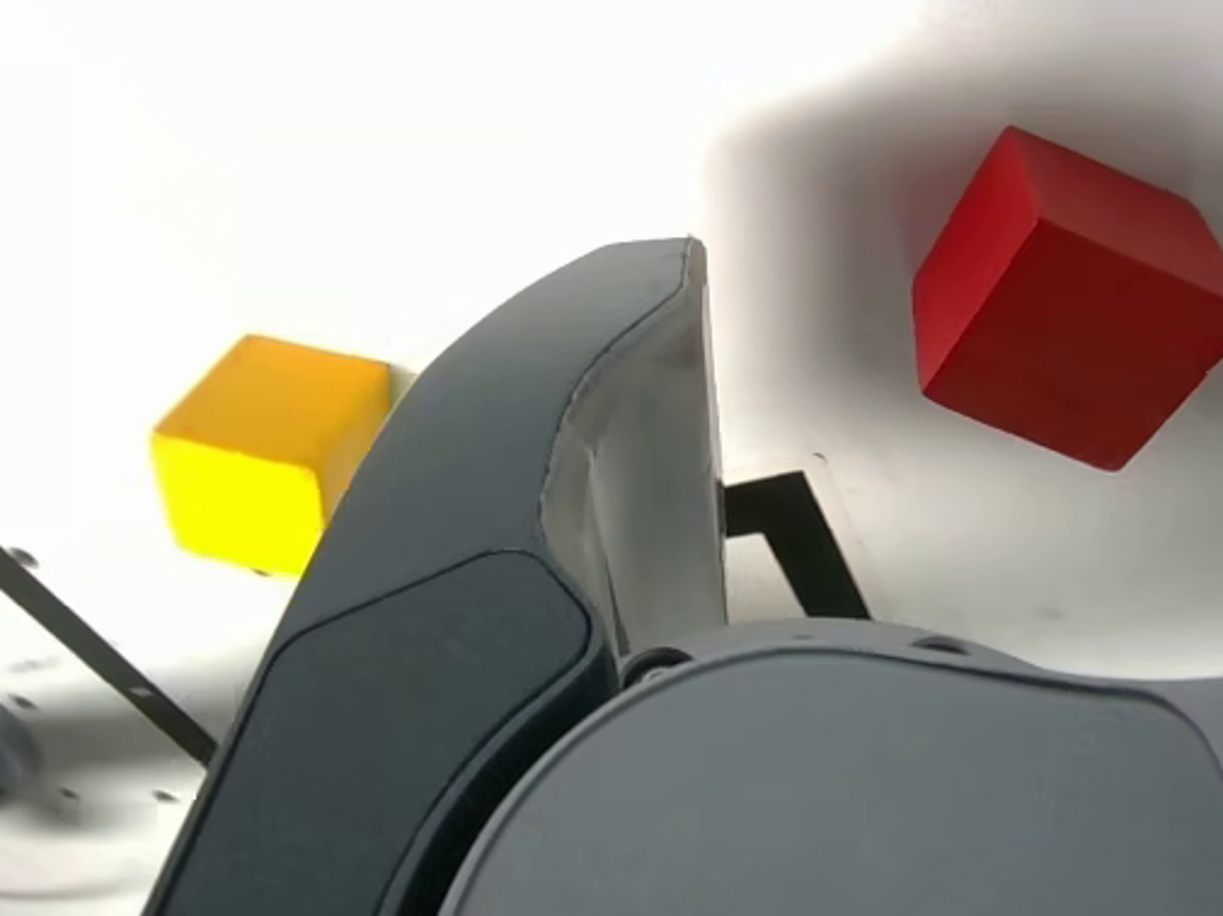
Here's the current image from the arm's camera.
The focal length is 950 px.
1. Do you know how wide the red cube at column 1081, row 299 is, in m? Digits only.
0.056
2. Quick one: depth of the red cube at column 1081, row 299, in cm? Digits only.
15.2
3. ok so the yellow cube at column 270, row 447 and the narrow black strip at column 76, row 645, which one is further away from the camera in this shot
narrow black strip
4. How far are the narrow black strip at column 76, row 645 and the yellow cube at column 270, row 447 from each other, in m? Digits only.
0.205
